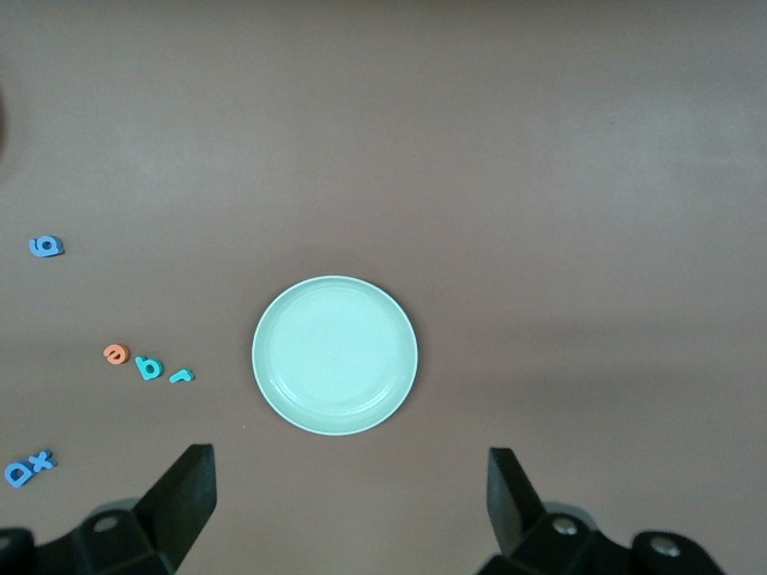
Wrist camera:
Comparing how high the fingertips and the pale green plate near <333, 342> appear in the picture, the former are lower.
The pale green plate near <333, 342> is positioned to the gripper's left.
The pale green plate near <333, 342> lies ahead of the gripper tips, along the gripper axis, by 40.5 cm.
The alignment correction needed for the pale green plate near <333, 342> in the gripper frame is 5.0 cm to the left and 5.2 cm down.
